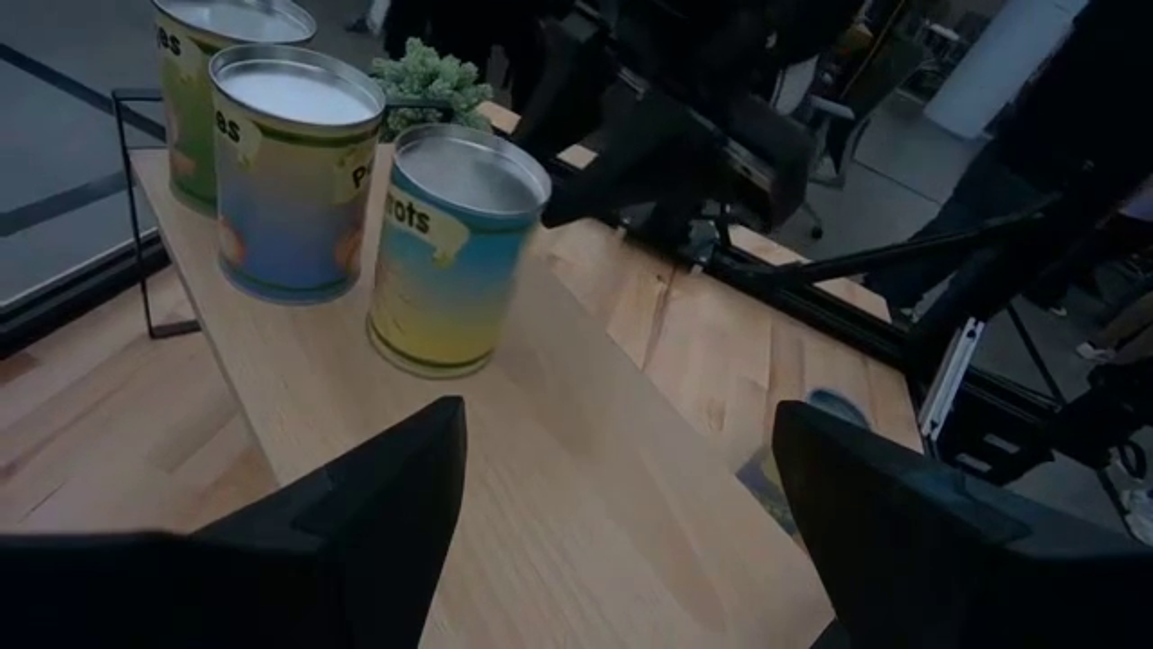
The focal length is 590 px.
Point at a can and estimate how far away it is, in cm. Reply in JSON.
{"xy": [298, 101], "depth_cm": 24.4}
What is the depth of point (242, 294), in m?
0.280
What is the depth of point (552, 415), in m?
0.300
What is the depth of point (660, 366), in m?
0.590
